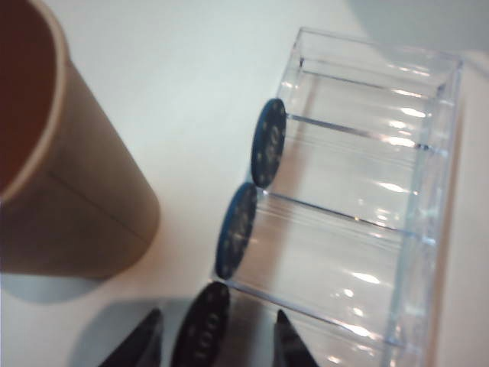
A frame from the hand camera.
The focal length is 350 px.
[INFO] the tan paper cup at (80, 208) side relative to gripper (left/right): left
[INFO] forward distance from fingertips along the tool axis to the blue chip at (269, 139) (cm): 7
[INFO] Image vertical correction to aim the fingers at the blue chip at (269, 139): up
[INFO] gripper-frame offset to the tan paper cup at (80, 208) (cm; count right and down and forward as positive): [-4, -3, 1]
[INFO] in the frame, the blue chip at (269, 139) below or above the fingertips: above
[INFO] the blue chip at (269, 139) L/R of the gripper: right
